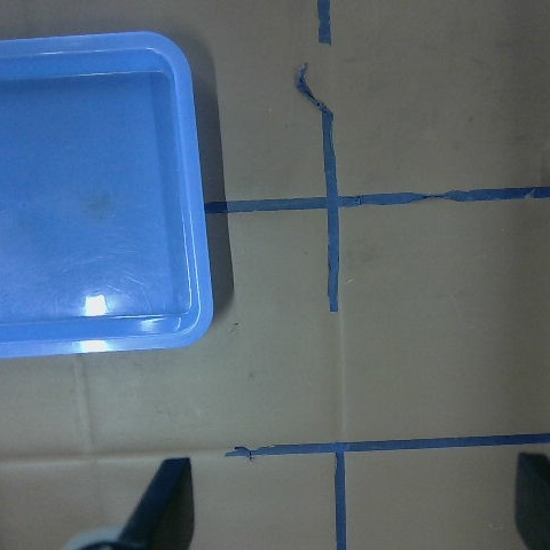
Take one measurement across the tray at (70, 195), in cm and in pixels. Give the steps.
Actual size ≈ 26.5 cm
Opposite edges: (60, 37), (79, 353)
Size in pixels = √((79 - 60)² + (353 - 37)²) = 317 px
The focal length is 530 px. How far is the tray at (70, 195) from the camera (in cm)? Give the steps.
Depth = focal length · actual size / size in pixels = 530 · 26.5 / 317 = 44.3 cm
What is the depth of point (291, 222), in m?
0.484
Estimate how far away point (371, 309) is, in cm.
50.0
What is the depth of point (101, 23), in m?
0.453
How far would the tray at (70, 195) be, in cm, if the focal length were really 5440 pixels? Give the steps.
Depth = focal length · actual size / size in pixels = 5440 · 26.5 / 317 = 454.8 cm
